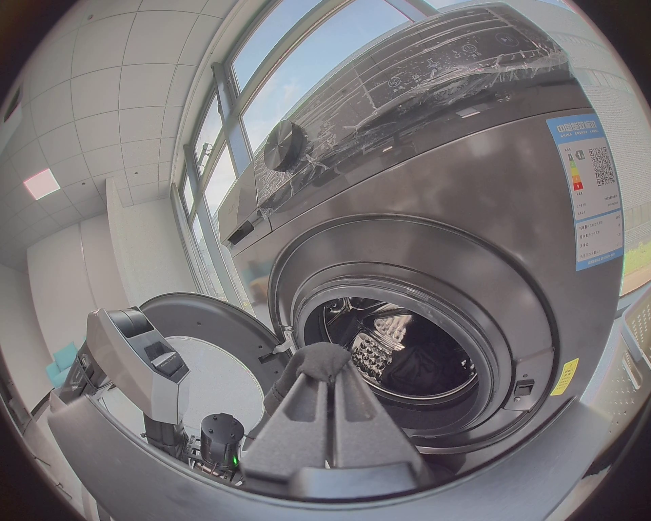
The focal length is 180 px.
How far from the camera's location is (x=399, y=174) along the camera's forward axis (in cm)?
12.2

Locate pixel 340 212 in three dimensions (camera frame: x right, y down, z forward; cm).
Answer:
(1.4, -4.5, 16.6)

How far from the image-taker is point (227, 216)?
1.056 feet

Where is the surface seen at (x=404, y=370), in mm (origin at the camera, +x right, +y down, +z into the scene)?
(208, 297, 400)

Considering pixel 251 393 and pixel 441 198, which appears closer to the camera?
pixel 441 198

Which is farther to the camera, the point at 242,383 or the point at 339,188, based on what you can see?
the point at 242,383

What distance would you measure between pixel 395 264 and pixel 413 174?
0.271 ft

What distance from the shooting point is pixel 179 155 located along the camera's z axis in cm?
214.7

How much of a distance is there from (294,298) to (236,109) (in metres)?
1.781

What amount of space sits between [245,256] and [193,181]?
281.8 centimetres

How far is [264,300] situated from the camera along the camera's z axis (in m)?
0.337

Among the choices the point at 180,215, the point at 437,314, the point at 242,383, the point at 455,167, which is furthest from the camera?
the point at 180,215

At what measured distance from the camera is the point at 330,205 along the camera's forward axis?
0.170m

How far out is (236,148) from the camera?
1.183 meters

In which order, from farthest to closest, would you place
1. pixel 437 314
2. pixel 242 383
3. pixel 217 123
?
pixel 217 123 > pixel 242 383 > pixel 437 314

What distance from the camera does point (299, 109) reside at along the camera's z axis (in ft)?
0.522

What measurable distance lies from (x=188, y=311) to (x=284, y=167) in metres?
0.307

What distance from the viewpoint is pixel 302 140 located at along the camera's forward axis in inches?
6.34

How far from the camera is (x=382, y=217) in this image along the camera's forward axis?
14.6 centimetres

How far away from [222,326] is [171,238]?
12.351 ft

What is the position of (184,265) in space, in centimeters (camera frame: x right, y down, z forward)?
(-273.2, 11.5, 283.1)

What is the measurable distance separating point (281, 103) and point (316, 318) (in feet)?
4.426

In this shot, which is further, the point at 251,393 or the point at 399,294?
the point at 251,393
